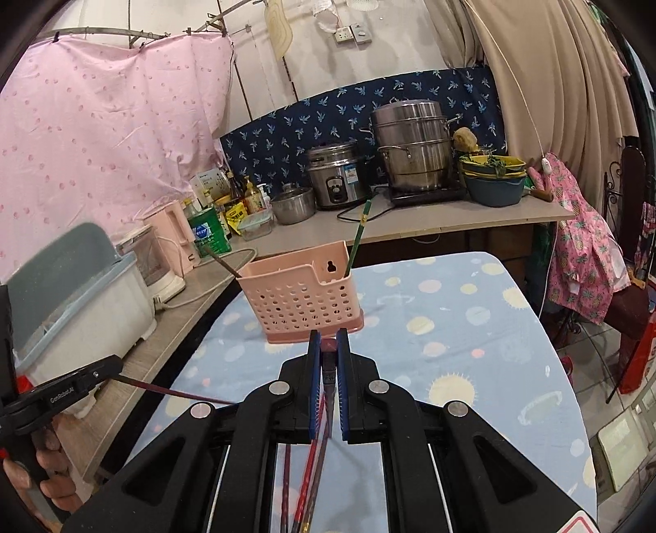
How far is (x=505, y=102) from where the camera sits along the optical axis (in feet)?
2.262

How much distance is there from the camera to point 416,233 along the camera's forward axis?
25.92 inches

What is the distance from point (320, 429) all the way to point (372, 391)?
0.268 m

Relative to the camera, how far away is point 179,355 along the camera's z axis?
1.606 ft

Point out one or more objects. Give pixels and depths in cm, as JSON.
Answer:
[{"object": "rice cooker", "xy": [334, 174], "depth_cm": 91.4}]

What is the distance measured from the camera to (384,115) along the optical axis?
71.6 centimetres

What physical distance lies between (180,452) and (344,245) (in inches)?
15.06

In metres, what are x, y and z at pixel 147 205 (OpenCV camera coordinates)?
(-0.696, -0.268, 0.760)

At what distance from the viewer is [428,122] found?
2.198 ft

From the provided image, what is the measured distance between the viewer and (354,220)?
0.821m

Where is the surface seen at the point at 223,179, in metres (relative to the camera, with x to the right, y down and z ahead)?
(-0.586, -0.529, 1.241)

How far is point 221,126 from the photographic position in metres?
1.149

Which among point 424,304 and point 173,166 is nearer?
point 424,304

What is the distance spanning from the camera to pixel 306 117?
1047 mm

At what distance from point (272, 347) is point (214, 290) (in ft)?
0.821

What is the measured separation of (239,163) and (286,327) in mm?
1158

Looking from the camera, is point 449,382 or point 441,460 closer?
point 441,460

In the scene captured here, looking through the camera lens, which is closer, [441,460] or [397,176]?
[441,460]
